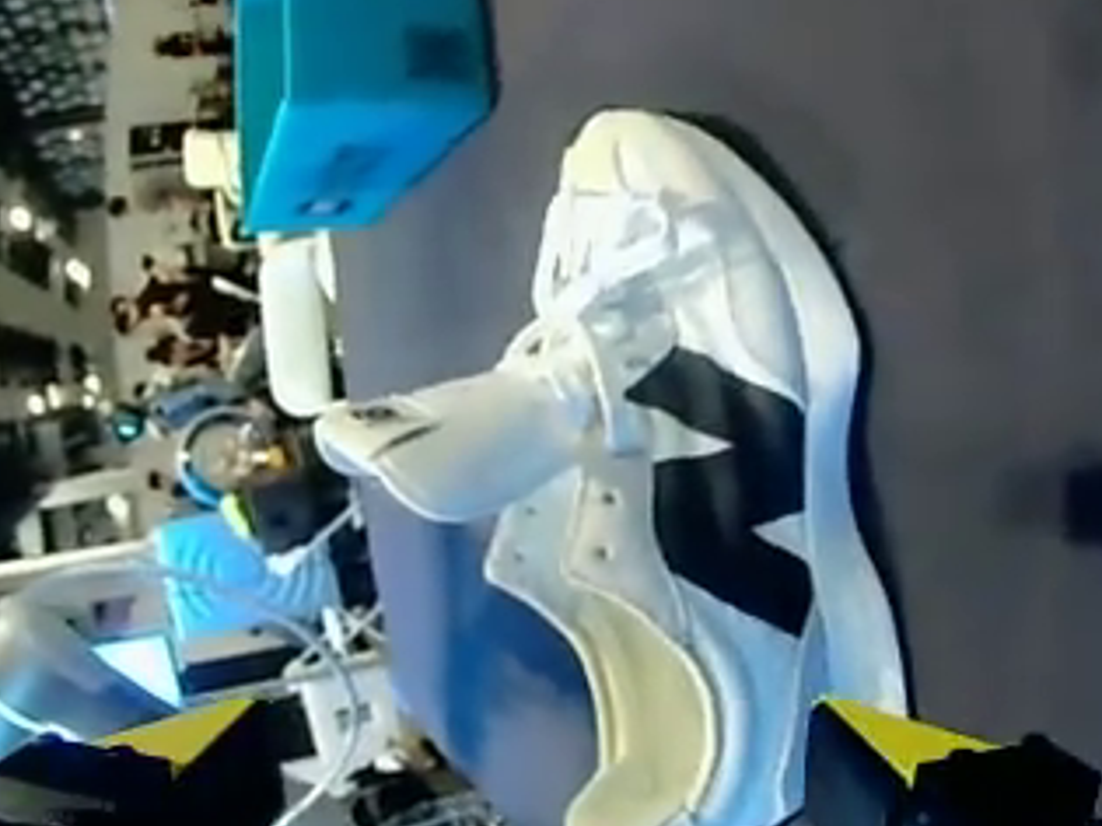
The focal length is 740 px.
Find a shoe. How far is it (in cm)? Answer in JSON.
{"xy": [655, 435], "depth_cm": 23.2}
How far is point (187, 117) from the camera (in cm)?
585.7
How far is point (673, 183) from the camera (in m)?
0.24
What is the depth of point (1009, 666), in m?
0.20
